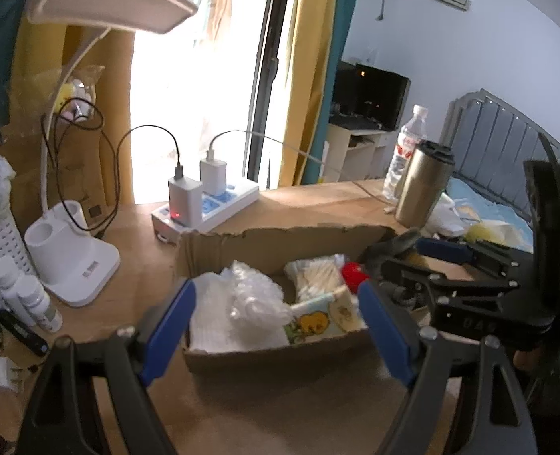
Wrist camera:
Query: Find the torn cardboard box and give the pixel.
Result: x=277, y=240
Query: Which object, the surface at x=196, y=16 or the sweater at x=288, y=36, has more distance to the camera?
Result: Not in view.
